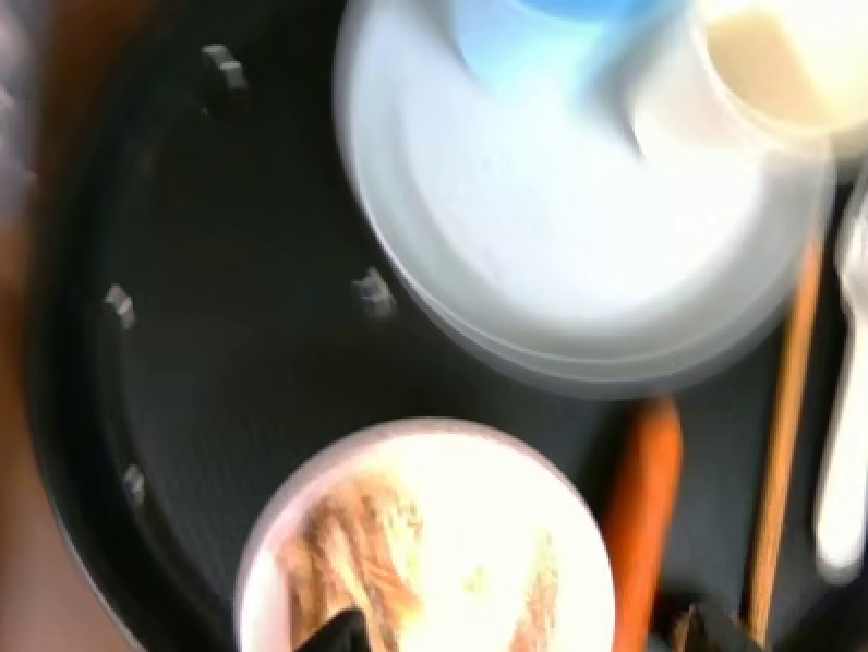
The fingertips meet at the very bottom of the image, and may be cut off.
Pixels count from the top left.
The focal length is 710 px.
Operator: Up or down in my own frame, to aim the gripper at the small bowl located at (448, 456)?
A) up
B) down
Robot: B
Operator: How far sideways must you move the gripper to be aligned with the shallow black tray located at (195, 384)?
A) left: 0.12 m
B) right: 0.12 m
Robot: A
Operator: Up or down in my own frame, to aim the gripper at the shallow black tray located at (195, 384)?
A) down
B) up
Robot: A
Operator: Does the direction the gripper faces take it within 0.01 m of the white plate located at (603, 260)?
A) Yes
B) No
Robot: B
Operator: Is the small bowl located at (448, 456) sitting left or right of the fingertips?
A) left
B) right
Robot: A
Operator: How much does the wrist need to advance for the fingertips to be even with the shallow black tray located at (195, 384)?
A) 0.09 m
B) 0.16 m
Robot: B
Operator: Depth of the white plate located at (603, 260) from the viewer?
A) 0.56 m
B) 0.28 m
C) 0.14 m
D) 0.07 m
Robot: B
